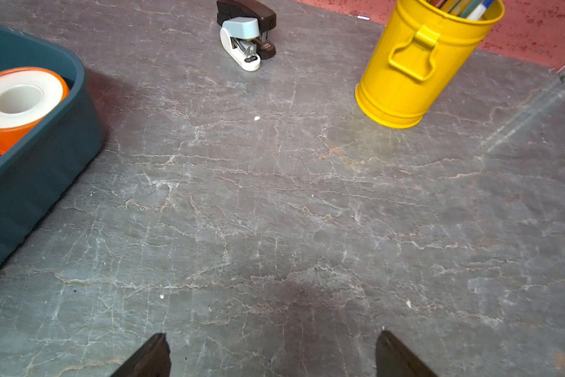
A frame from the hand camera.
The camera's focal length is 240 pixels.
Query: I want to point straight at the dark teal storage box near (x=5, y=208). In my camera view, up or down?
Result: Up
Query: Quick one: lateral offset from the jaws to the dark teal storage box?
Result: 182 mm to the left
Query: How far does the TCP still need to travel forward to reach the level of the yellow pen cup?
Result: 213 mm
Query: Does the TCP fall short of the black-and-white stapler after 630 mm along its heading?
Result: No
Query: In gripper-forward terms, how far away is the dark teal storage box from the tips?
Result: 83 mm
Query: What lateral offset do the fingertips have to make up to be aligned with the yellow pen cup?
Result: 141 mm to the right
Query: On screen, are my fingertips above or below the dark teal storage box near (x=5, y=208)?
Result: Below
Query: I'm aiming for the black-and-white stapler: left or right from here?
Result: Left
